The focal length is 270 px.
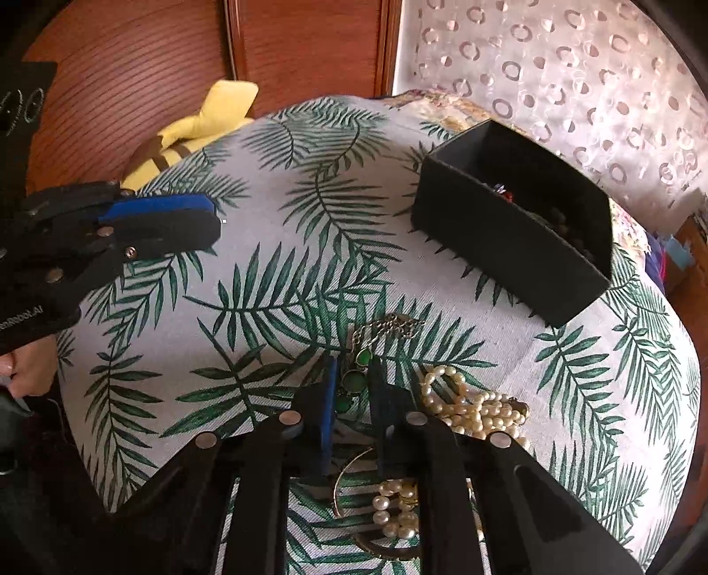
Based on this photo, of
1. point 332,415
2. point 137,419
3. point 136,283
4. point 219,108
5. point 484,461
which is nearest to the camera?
point 484,461

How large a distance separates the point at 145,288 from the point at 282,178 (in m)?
0.14

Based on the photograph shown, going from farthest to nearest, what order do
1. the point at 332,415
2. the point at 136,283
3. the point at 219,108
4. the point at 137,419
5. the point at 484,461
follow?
the point at 219,108 > the point at 136,283 > the point at 137,419 > the point at 332,415 > the point at 484,461

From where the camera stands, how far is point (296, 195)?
0.648ft

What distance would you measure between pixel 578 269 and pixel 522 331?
0.05m

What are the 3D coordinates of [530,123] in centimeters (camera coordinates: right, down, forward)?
(121.9, -120.1, 127.6)

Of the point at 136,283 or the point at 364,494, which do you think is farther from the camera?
the point at 136,283

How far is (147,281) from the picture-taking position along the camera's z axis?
6.15 inches

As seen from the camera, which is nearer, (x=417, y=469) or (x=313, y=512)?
(x=417, y=469)

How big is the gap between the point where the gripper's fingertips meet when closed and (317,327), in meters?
0.03

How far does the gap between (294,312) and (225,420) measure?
0.07 meters

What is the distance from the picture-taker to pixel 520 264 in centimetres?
13.5

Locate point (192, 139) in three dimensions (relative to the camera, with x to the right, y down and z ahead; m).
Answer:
(-0.338, -0.335, 0.429)

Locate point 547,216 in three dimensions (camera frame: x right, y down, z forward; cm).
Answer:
(17.5, -7.4, 19.1)

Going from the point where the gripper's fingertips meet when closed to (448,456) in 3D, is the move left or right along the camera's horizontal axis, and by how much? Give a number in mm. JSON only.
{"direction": "right", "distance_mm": 24}

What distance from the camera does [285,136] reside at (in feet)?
0.83

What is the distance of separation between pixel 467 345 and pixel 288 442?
107mm

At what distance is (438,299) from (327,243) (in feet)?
0.25

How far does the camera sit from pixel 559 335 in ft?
0.46

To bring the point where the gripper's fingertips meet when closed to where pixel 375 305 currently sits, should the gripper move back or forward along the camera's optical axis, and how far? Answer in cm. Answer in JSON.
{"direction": "forward", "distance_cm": 2.1}

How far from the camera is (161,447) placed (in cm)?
10.3

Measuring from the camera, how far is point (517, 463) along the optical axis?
2.13 inches

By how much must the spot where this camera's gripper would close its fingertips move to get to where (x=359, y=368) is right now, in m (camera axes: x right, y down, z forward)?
(0.002, -0.002, 0.000)

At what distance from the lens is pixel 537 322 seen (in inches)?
5.70

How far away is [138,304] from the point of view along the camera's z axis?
0.482ft

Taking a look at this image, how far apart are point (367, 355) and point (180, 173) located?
0.878ft

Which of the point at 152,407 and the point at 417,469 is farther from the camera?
the point at 152,407
